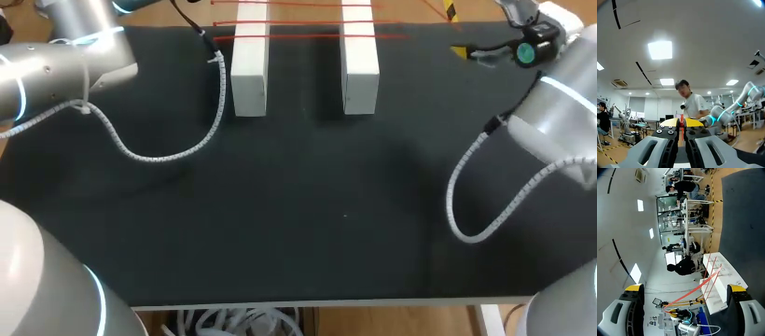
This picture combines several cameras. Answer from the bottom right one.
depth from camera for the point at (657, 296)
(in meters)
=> ~2.374 meters
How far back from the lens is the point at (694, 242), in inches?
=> ~146.7 inches
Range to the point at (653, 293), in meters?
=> ~2.480 meters
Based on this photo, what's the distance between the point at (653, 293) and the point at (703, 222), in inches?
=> ~131.5 inches
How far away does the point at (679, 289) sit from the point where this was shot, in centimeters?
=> ~265.9 centimeters
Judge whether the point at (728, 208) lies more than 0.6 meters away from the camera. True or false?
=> false
